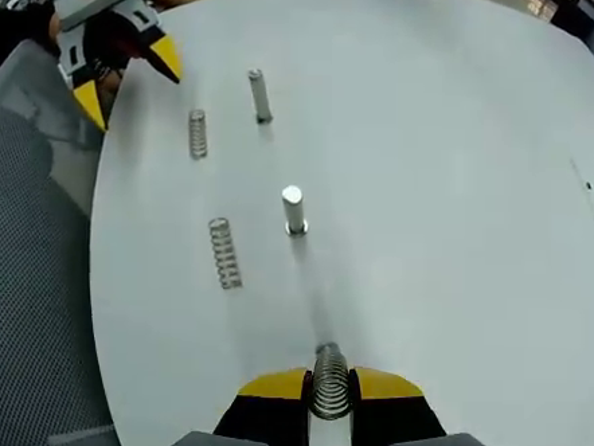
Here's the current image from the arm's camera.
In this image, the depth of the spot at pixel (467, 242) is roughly 8.1 in.
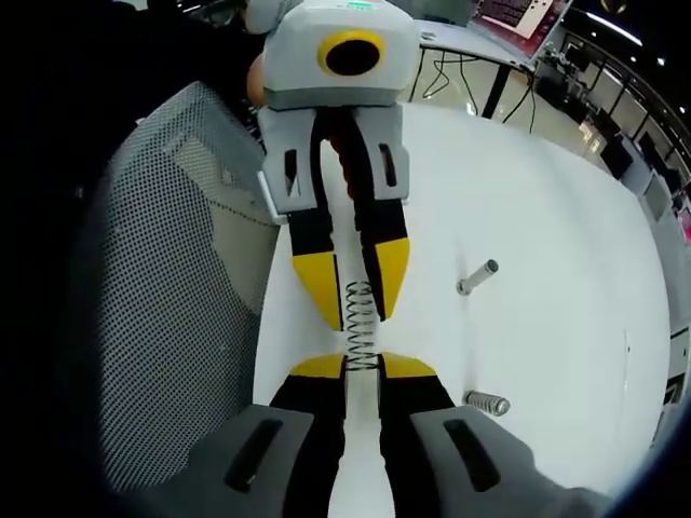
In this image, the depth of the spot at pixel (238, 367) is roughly 7.7 in.
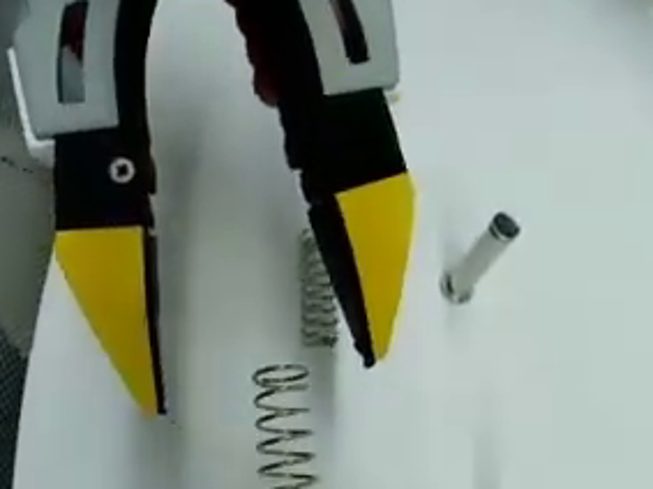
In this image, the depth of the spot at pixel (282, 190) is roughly 9.5 in.
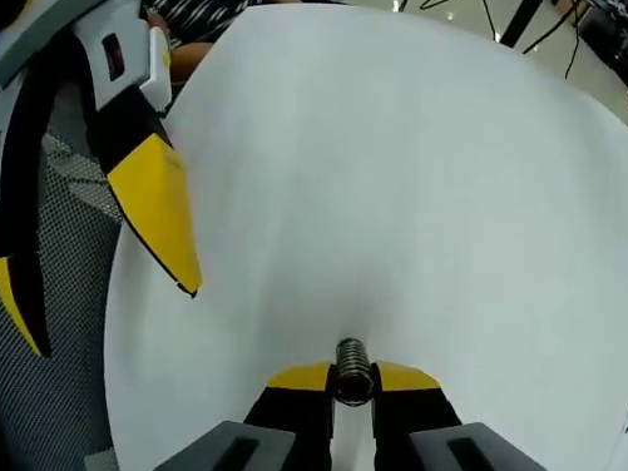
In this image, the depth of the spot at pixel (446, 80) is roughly 7.5 in.
